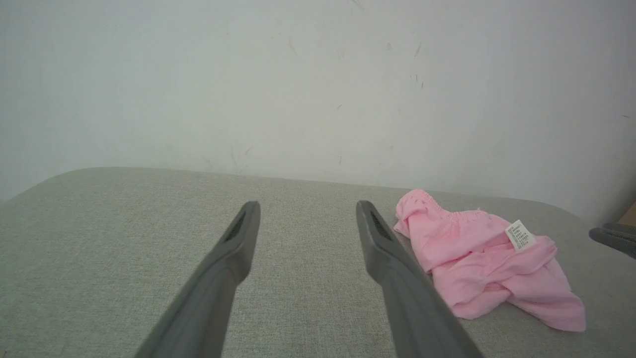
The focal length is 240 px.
Looking at this photo, what's the depth of pixel [576, 165]?
Answer:
It's about 732 mm away.
How much farther than pixel [318, 254] is pixel [314, 201] from the camera?
Answer:
The gap is 115 mm.
Depth to the garment at [477, 259], please.
Answer:
It's roughly 250 mm from the lens.
Tell me the distance from the viewpoint to pixel [571, 216].
Answer:
I'd estimate 544 mm.
please estimate depth for pixel [353, 140]
Answer:
I'd say 617 mm.
Given 200 mm, is pixel [228, 280] nearer the camera than that? True or false?
Answer:
true
How far into the scene is pixel [230, 43], counting from the camera?
Answer:
Roughly 493 mm.
How much is the distance from the garment at [477, 259] to pixel [353, 140]?
Answer:
Around 410 mm, point to point.
